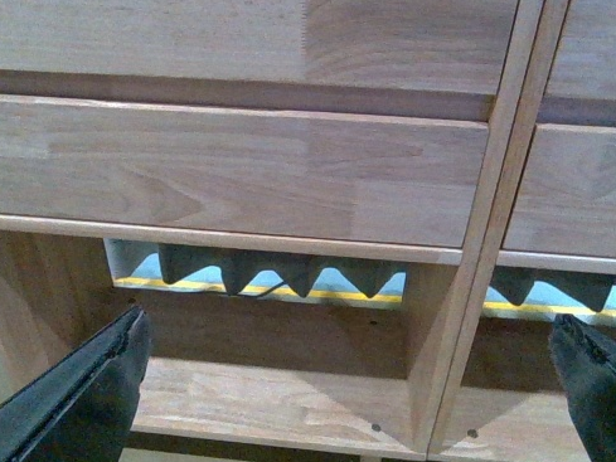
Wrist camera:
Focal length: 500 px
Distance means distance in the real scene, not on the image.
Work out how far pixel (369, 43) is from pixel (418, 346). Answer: around 46 cm
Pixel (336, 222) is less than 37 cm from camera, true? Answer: no
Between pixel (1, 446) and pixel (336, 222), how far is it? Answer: around 44 cm
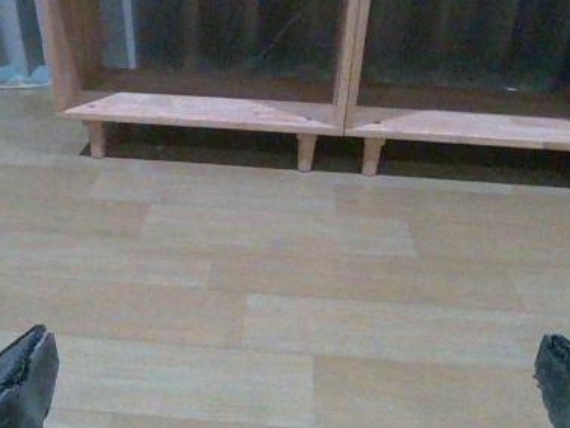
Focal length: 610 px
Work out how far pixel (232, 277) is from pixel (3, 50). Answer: around 109 cm
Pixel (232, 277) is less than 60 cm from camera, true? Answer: no
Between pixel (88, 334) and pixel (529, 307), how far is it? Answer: around 66 cm
